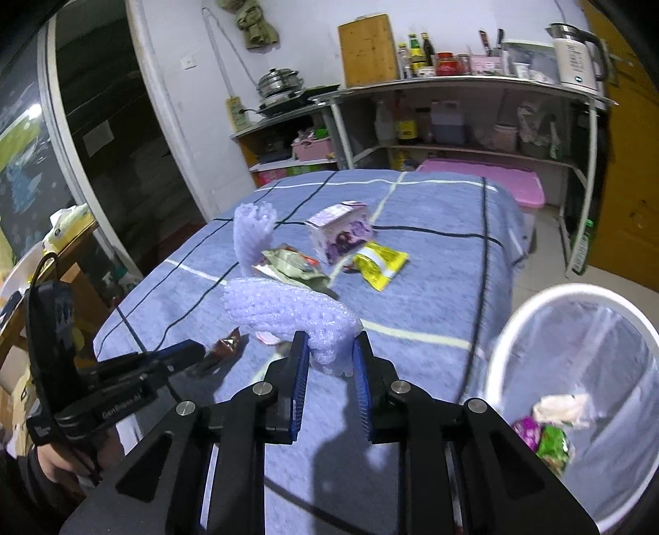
Edge to edge, how wide is the yellow packet at 378,262? Reply in plain English.
The real-world width of the yellow packet at 378,262 is close to 4.3 centimetres.
The yellow packet at 378,262 is how far from the camera? Reply in plain English.
Looking through the camera, the yellow packet at 378,262 is about 25.1 centimetres away.
